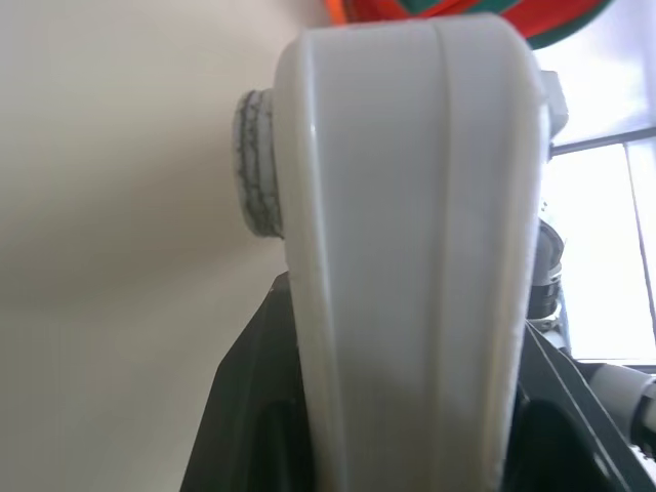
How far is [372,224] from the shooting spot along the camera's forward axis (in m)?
0.06

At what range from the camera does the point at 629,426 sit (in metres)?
0.33

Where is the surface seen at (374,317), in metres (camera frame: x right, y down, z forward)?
(0.007, 0.010, 0.058)

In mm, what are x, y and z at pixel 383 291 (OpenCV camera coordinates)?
(8, 6, 58)

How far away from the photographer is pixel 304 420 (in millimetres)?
61

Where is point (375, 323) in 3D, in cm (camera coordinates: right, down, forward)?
(0.7, 1.1, 5.8)

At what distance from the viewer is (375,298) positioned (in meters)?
0.06

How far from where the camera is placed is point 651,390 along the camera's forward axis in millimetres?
337

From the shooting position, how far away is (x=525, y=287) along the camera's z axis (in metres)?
0.06

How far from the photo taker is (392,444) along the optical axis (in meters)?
0.06

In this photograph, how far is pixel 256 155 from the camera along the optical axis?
0.201ft

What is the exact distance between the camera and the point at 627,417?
1.097ft
